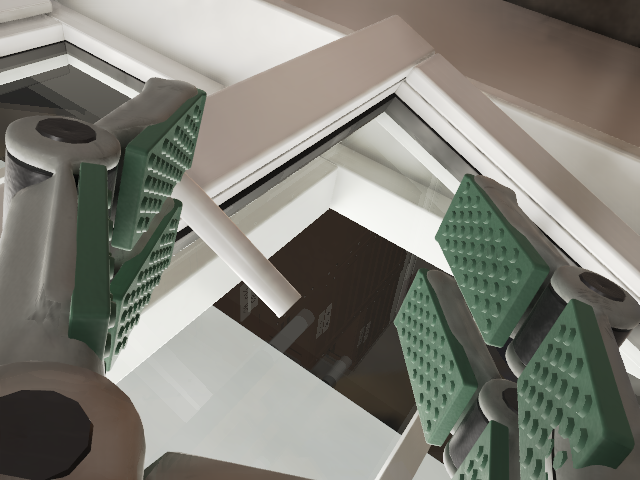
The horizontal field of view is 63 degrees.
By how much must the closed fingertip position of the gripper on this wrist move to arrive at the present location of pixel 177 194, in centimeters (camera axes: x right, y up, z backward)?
(-6.6, 2.3, -12.2)

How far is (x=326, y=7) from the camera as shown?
90.3 cm

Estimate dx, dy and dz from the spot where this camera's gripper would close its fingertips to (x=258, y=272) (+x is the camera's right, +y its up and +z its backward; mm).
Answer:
(-27, -14, -120)

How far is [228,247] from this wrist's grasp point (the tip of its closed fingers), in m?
0.127

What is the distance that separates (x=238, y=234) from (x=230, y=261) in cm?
1.4

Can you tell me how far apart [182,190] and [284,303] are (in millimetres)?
73

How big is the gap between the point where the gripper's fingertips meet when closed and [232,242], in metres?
0.127

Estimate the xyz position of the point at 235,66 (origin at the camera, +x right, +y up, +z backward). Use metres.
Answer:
(-0.126, 0.259, -0.786)

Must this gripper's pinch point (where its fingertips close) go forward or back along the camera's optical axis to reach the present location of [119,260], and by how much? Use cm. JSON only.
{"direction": "back", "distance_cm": 2.2}

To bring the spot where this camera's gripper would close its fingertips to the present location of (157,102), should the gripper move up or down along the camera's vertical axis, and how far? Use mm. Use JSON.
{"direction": "up", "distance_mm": 29}

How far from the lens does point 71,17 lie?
0.908 meters

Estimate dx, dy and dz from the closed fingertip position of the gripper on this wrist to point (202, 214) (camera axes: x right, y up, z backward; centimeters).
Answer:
(-5.4, 1.3, -12.1)

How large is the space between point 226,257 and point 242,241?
0.011 m

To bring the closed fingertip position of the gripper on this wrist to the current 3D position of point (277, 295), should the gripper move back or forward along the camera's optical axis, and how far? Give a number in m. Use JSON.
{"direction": "forward", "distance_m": 0.119}

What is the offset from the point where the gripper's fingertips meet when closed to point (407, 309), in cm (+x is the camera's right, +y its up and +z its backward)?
(2.7, -1.8, -2.0)

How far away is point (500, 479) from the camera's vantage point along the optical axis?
0.293 ft

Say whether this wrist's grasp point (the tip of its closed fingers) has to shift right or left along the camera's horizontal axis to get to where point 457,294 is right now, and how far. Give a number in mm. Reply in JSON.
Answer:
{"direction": "right", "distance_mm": 39}

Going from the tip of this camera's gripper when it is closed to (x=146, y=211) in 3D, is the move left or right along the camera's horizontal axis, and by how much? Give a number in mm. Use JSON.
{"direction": "left", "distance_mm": 30}

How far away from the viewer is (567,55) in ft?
3.022

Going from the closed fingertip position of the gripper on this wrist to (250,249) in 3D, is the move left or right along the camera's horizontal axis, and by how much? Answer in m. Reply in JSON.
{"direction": "left", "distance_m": 0.031}
